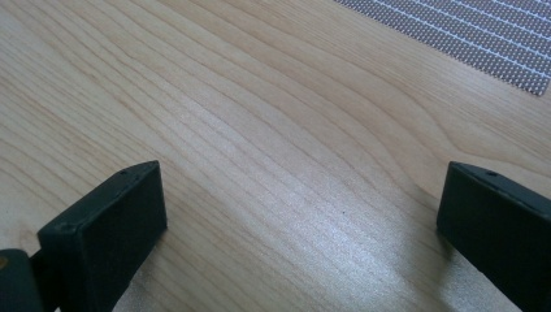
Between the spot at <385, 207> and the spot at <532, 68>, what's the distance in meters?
0.100 meters
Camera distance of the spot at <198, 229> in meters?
0.095 meters
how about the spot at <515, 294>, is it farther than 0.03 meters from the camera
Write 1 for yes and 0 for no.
1
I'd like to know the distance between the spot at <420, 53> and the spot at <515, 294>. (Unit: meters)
0.105 meters
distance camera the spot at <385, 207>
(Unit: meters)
0.099 meters
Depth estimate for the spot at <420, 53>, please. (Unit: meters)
0.131 meters
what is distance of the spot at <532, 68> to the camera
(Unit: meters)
0.126 meters
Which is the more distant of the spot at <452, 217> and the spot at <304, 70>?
The spot at <304, 70>
